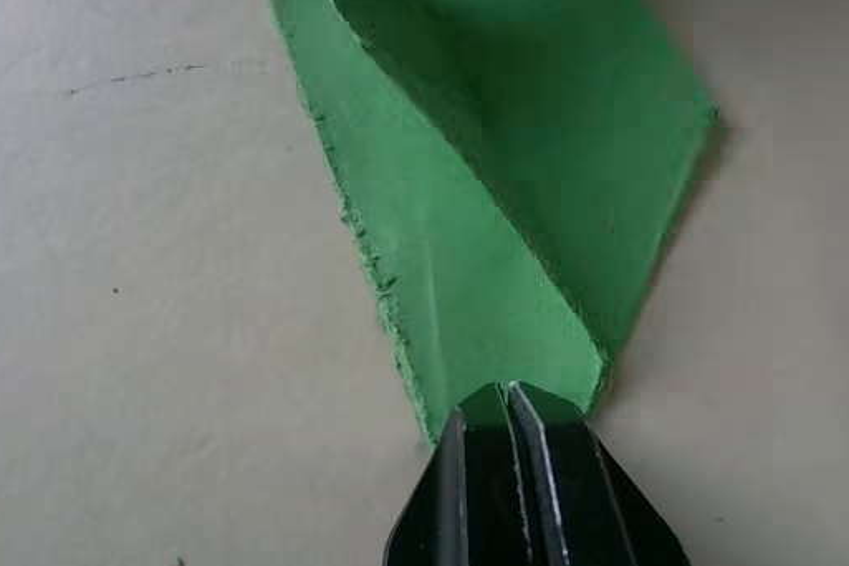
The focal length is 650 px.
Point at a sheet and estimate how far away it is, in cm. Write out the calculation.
Location: (513, 186)
Endpoints: (350, 227), (710, 97)
Apparent size = √((710 − 350)² + (227 − 97)²) = 383 px
Physical size ≈ 7.5 cm
Distance from the camera = focal length × physical size / apparent size = 650 × 7.5 / 383 = 12.7 cm
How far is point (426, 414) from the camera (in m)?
0.105
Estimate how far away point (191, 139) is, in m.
0.135
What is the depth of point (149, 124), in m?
0.138
